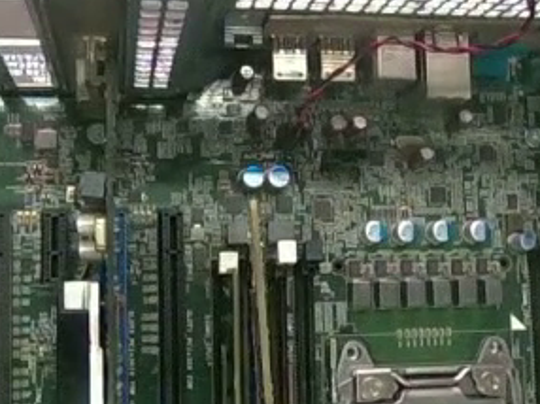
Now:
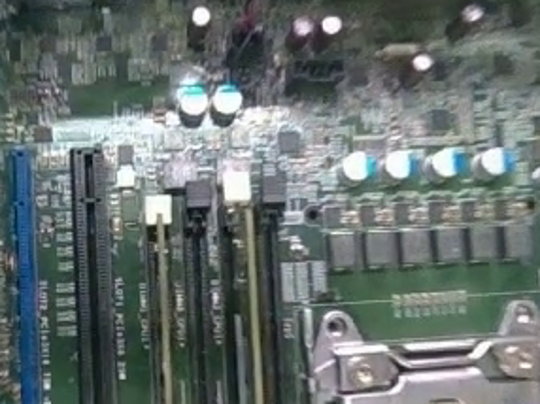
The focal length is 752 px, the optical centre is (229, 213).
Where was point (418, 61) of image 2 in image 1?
[424, 152]
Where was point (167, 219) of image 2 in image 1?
[235, 270]
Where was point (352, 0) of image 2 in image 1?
[373, 100]
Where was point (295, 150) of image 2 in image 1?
[326, 215]
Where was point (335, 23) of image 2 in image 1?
[362, 121]
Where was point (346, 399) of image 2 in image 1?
out of view
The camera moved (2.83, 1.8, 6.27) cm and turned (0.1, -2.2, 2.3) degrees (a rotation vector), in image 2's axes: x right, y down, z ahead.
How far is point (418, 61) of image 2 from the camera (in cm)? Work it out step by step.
Same point in image 1: (424, 152)
Lens distortion: small
Without the rotation = (424, 152) rotated by (-0.1, 2.2, -2.3) degrees = (452, 144)
Disparity in y = 144 - 61 = 83 px
Pixels from centre = 144 - 213 = -69 px
Depth = (focal length * move down - pixels from centre * move ahead) / disparity = (752 * 1.8 - (-69) * 6.27) / 83 = (1353.6 - (-432.63)) / 83 = 1786.23 / 83 = 21.5 cm
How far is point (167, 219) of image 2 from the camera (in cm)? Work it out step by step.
Same point in image 1: (235, 270)
Lens distortion: small
Without the rotation = (235, 270) rotated by (-0.1, 2.2, -2.3) degrees = (266, 271)
Disparity in x = 266 - 167 = 99 px
Pixels from centre = 266 - 229 = 37 px
Depth = (focal length * move right - pixels from centre * move ahead) / disparity = (752 * 2.83 - 37 * 6.27) / 99 = (2128.16 - 231.99) / 99 = 1896.17 / 99 = 19.2 cm
